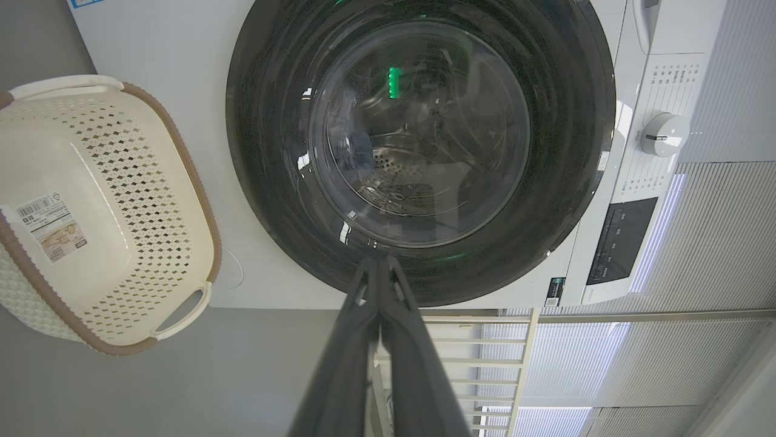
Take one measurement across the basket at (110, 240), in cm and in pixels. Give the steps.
Actual size: about 29.1 cm
Edge pixels: (110, 77), (110, 354)
Size in pixels = 354 - 77 = 277 px
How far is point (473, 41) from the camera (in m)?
0.340
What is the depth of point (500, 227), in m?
0.409
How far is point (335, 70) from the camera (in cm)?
37.5
